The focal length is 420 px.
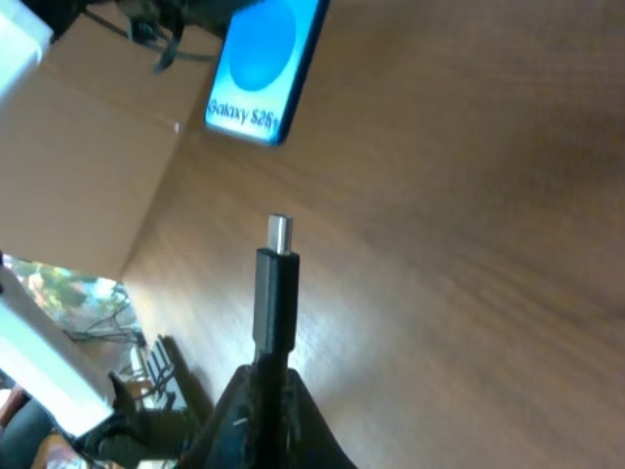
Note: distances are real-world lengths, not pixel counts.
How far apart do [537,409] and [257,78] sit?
0.939ft

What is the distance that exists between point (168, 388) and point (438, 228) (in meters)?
0.461

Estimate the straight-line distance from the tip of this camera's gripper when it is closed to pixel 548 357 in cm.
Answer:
27.6

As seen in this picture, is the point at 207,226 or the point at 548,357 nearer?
the point at 548,357

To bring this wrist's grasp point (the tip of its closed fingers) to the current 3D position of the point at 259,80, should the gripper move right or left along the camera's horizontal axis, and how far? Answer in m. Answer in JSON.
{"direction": "left", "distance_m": 0.023}

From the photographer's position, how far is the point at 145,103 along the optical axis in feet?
2.902

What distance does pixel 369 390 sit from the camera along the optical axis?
15.71 inches

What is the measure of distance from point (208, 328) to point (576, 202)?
49.1 centimetres

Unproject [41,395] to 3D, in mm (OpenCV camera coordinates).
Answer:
(-274, 163, 401)

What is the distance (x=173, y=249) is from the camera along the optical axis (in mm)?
799

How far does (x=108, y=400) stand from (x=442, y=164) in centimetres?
43.6

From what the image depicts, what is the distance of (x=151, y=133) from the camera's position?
915 millimetres

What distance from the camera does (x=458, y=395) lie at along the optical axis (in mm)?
340

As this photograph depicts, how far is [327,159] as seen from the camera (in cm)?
54.2

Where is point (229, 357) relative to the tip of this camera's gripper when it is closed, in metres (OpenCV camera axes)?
(-0.104, 0.133, 0.474)

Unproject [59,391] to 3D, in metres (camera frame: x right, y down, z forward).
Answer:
(-0.261, 0.162, 0.410)

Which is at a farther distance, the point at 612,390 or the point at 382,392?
the point at 382,392

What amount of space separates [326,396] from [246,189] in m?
0.351

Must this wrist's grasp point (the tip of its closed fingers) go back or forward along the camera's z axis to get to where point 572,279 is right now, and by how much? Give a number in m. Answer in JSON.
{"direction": "forward", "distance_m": 0.215}

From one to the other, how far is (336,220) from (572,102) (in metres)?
0.246

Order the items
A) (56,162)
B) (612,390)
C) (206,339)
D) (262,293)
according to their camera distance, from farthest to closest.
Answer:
1. (56,162)
2. (206,339)
3. (612,390)
4. (262,293)

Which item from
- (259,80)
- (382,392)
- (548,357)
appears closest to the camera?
(259,80)

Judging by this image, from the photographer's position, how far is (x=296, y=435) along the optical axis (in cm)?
6.4

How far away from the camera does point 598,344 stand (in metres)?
0.288

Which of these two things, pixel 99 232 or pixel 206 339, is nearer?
pixel 206 339

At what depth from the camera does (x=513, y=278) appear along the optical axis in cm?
33.8

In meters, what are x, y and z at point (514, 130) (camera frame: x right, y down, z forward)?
(0.170, -0.088, 0.373)
